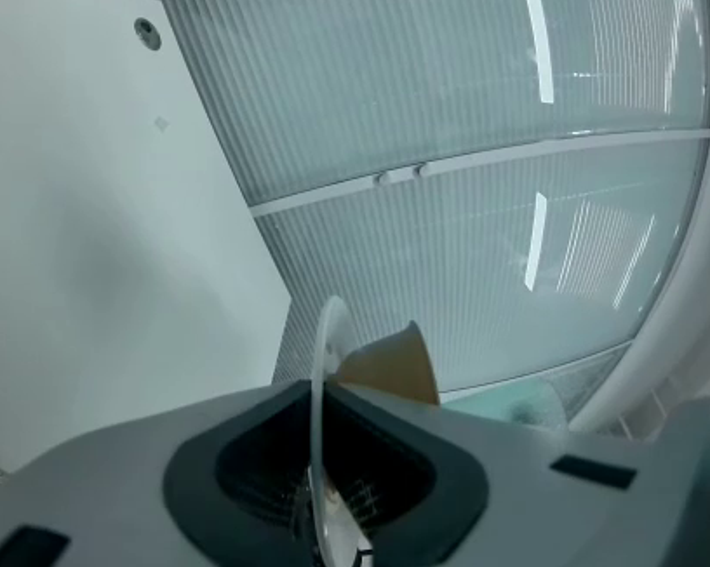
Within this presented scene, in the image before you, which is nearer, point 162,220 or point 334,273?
point 162,220

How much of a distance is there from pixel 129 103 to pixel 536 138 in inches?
33.69

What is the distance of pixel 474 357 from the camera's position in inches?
44.51

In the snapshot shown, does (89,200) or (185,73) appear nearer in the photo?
(89,200)

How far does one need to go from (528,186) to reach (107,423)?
959mm

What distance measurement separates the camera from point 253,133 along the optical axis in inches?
20.97

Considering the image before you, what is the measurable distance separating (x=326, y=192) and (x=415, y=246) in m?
0.31

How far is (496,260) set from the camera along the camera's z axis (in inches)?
31.59

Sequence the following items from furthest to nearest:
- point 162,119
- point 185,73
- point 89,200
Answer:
point 185,73 → point 162,119 → point 89,200

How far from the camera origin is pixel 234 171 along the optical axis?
587mm

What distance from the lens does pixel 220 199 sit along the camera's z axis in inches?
18.07

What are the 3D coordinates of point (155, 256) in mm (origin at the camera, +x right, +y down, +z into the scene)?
(-265, -33, 291)

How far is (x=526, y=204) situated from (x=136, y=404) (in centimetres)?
94.0

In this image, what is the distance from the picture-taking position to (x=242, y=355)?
47.2cm

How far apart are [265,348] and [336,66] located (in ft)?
2.12

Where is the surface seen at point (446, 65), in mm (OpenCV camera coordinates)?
(214, -467, 457)

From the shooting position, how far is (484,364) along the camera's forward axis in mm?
1173

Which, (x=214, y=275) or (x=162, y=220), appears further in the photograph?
(x=214, y=275)

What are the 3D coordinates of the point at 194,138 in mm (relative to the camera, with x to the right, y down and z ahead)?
(-289, -265, 381)

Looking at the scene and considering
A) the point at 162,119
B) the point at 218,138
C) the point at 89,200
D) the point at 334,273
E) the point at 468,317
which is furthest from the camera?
the point at 468,317

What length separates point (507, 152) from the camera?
0.56 m

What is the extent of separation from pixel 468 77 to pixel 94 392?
826 millimetres

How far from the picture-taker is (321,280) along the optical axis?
82.8cm
